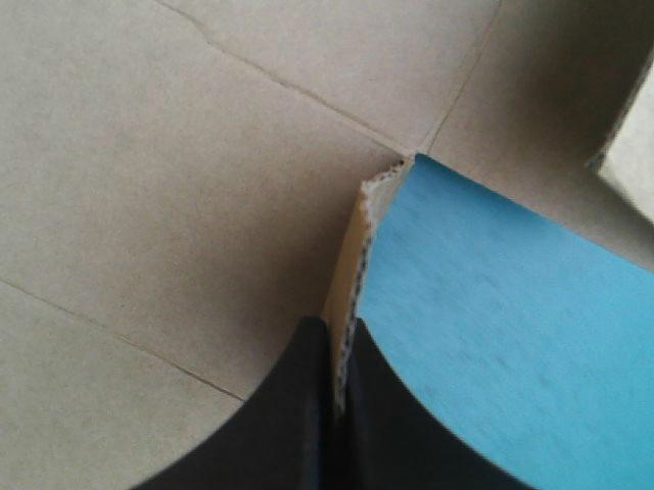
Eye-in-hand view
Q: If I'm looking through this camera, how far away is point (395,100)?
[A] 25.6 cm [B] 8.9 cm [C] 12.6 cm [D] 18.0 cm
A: D
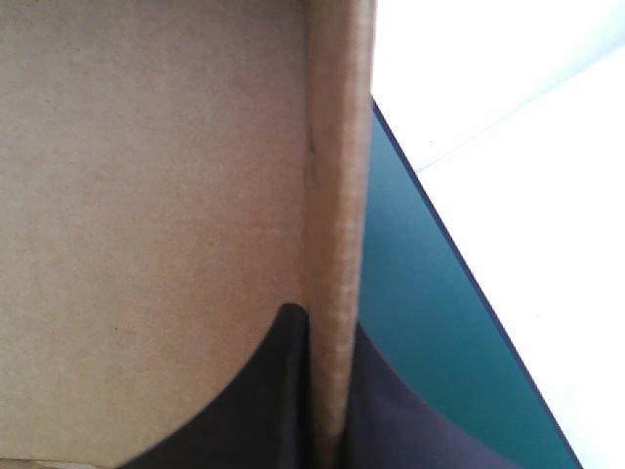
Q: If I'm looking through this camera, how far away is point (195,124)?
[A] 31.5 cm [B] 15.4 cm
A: B
